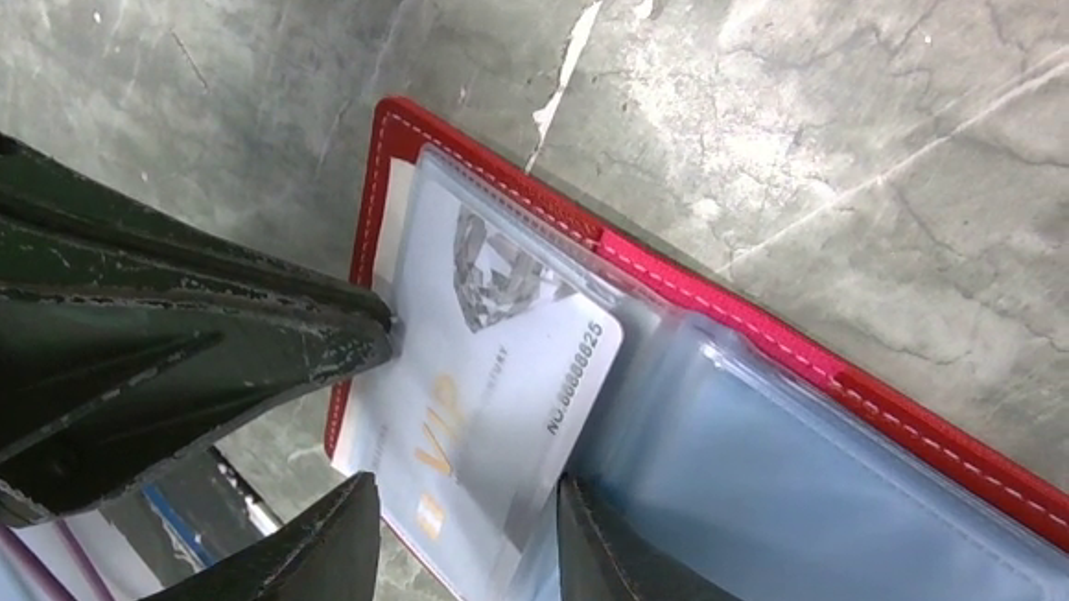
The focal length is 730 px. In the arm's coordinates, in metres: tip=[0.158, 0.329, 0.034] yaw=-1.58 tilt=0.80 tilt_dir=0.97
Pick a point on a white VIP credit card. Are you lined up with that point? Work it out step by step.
White VIP credit card: pixel (469, 423)
Where the gripper would land if lowered straight down: (492, 475)
Error right in the picture ~ -0.007 m
Error up in the picture ~ 0.011 m
Picture right, in the arm's axes = (cos(yaw), sin(yaw)) = (cos(-1.58), sin(-1.58)) = (-0.009, -1.000)
Picture up, in the arm's axes = (-sin(yaw), cos(yaw)) = (1.000, -0.009)
Move = error right * picture right + error up * picture up = -0.007 * (-0.009, -1.000) + 0.011 * (1.000, -0.009) = (0.011, 0.007) m
Target = tip + move = (0.158, 0.329) + (0.011, 0.007) = (0.169, 0.336) m
Length of the move = sqrt(0.011**2 + 0.007**2) = 0.013 m
Lined up (within 0.02 m)? 0.013 < 0.02, so yes
